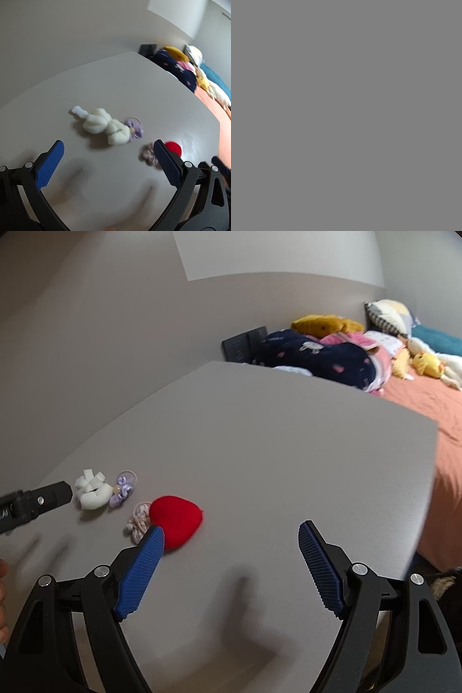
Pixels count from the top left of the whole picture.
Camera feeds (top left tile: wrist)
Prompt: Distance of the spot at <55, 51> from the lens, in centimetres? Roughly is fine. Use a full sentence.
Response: From the lens, the spot at <55, 51> is about 19 centimetres away.

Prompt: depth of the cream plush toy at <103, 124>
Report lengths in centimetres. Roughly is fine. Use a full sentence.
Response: From the lens, the cream plush toy at <103, 124> is about 16 centimetres away.

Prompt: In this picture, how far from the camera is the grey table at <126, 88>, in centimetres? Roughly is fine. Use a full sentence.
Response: From where the picture was taken, the grey table at <126, 88> is about 27 centimetres away.

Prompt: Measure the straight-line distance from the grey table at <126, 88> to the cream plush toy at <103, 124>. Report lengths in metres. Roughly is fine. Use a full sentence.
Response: The segment joining the grey table at <126, 88> and the cream plush toy at <103, 124> has a length of 0.14 metres.

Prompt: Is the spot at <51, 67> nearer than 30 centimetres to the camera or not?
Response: yes

